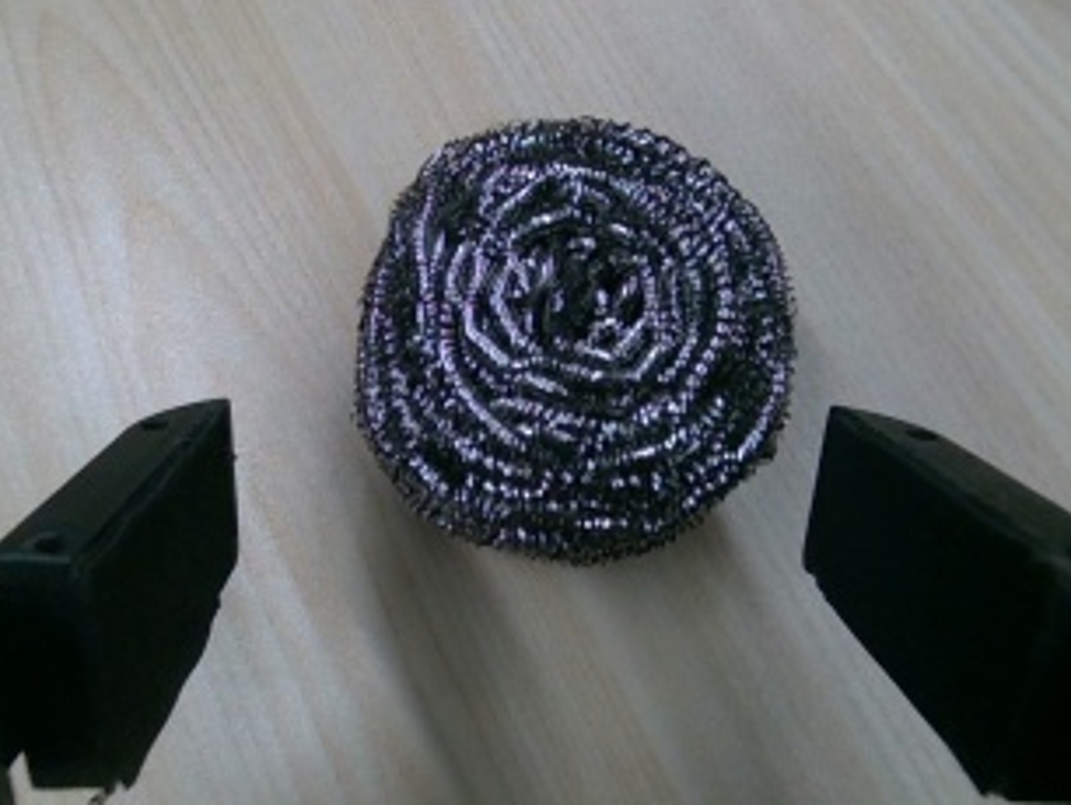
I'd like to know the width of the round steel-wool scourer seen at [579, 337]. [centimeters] Around 5.5 cm.
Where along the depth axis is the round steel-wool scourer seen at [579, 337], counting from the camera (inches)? Around 3.6 in.
